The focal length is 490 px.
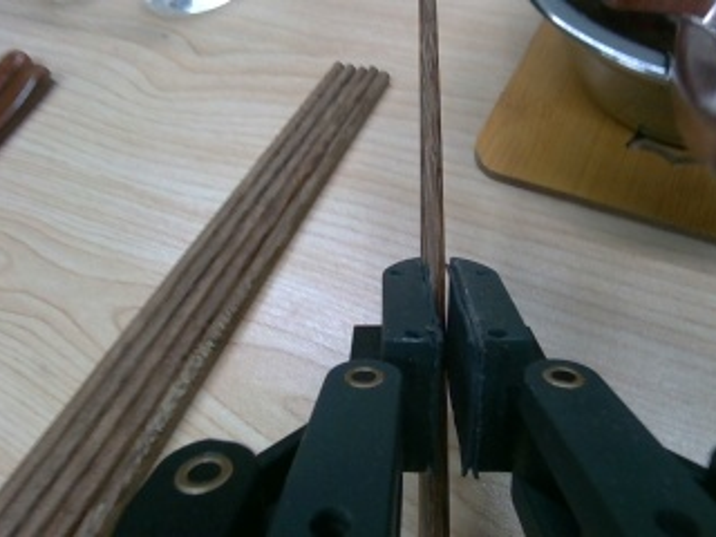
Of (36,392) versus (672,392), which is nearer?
(672,392)

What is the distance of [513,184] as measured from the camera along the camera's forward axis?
0.16m

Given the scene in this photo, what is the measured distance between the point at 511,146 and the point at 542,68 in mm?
40

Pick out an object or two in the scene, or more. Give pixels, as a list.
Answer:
- single dark wooden chopstick (430,135)

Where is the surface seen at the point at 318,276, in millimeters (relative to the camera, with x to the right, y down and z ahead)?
(-12, 2, 155)

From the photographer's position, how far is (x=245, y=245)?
0.530ft

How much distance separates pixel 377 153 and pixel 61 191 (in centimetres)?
12.5

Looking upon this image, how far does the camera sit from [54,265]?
0.18 meters

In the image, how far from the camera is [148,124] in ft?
0.68

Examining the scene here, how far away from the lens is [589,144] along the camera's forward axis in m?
0.15

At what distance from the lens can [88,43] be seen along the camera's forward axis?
0.25 m

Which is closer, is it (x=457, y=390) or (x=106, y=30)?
(x=457, y=390)

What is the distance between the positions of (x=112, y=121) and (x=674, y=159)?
0.21 meters

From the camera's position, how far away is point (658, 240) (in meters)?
0.14

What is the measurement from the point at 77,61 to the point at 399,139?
0.559 feet

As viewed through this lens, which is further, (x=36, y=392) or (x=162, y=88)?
(x=162, y=88)

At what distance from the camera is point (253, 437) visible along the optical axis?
0.440 ft

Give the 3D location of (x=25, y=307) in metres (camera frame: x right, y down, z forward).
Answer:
(-0.112, 0.013, 0.173)
